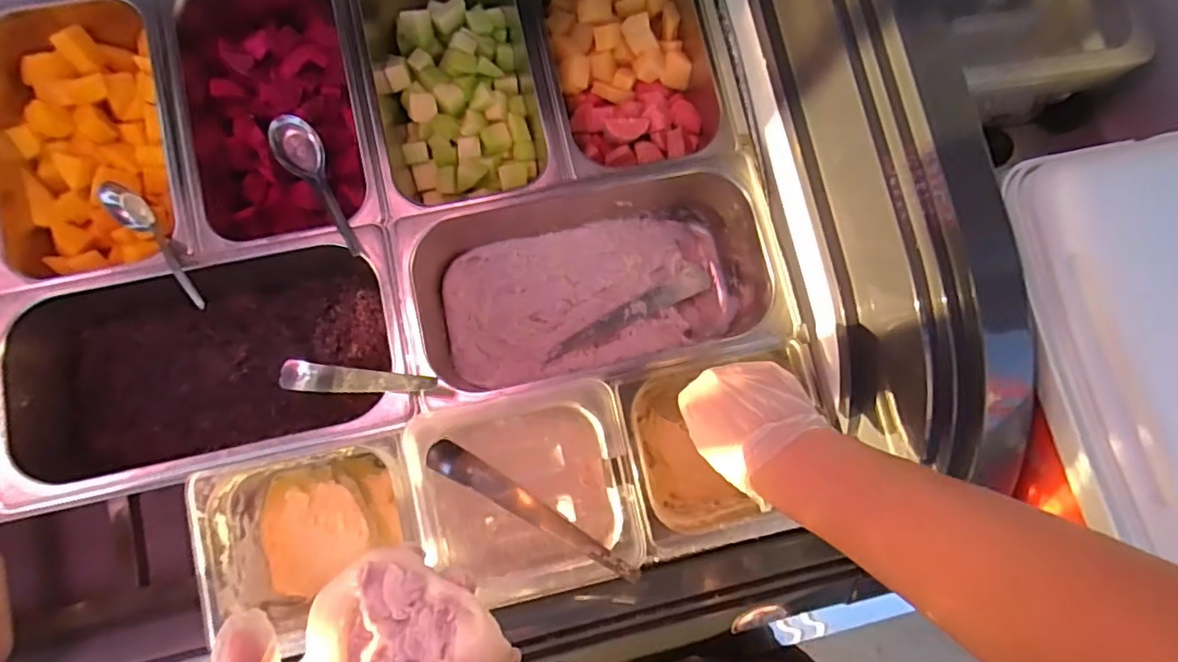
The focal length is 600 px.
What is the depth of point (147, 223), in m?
0.501
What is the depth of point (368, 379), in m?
0.517
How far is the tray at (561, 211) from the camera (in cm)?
55.7
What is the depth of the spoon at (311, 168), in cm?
53.1
